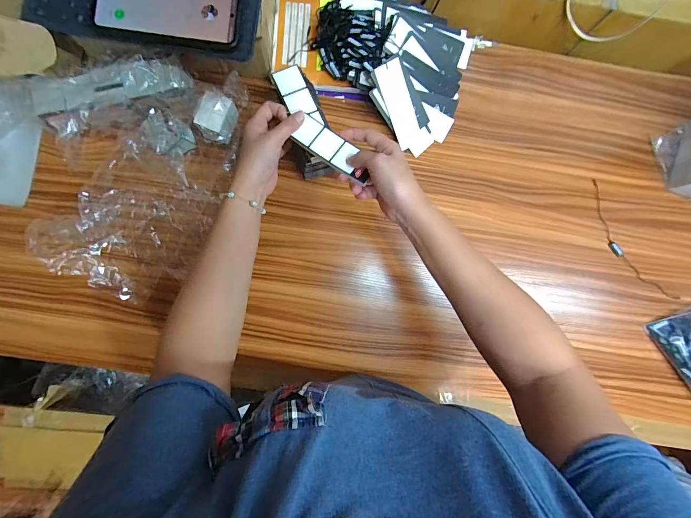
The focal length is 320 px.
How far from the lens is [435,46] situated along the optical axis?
46.7cm

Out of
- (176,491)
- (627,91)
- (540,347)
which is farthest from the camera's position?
(627,91)

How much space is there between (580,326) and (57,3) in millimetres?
848

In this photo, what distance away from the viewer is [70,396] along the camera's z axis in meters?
0.504

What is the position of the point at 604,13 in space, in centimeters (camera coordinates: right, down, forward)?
(39.0, -37.0, 48.1)

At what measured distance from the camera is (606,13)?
48.0 centimetres

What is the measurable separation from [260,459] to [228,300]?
0.661ft

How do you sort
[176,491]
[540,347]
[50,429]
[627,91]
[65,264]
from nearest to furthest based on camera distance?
[176,491], [540,347], [65,264], [50,429], [627,91]

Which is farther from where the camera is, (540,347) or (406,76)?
(406,76)

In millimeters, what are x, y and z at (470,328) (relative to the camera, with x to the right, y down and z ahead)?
(133, 74, 341)

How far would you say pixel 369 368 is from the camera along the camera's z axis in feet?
1.621

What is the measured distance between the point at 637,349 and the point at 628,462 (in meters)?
0.430

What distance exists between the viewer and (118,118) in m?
0.469

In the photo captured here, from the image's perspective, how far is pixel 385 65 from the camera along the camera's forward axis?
44.5cm

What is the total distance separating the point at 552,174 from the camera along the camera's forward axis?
0.533 m

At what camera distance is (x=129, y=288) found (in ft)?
1.504

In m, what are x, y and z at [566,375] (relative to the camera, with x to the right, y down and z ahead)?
(0.193, 0.102, 0.278)

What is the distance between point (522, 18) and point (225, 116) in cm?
49.4

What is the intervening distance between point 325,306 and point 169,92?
0.378m

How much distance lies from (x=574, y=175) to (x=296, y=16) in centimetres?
51.2

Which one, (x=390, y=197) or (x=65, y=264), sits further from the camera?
(x=65, y=264)

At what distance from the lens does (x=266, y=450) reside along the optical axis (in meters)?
0.196

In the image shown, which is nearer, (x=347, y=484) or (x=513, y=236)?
(x=347, y=484)
